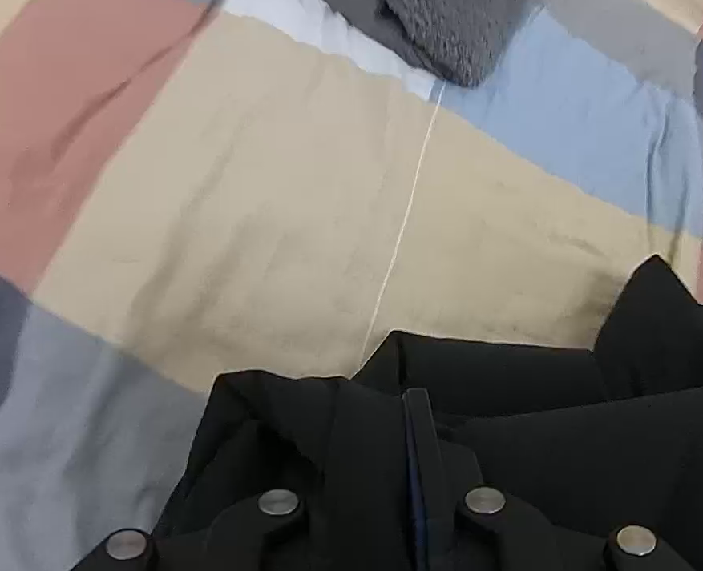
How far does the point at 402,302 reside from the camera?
26.7 centimetres

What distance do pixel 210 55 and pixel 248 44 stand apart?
2.7 cm

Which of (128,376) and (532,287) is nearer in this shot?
(128,376)

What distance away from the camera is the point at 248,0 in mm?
310

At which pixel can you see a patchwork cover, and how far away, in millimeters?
(234,175), 267 millimeters

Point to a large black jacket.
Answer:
(683, 448)

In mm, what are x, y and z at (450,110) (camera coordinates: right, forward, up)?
(66, 317, 119)

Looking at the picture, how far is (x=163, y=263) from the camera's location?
0.238m

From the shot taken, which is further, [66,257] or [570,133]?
[570,133]

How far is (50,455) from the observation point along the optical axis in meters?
0.198

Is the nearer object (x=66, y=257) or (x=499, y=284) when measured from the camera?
(x=66, y=257)

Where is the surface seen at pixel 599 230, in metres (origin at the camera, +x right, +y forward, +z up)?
(0.173, 0.313, 0.039)

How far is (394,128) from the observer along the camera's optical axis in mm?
301

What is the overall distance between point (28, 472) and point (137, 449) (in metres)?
0.064

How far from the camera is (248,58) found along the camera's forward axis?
296 millimetres

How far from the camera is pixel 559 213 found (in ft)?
1.015

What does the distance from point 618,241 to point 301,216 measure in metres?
0.221

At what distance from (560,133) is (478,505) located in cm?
32.5

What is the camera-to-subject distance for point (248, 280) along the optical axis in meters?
0.249
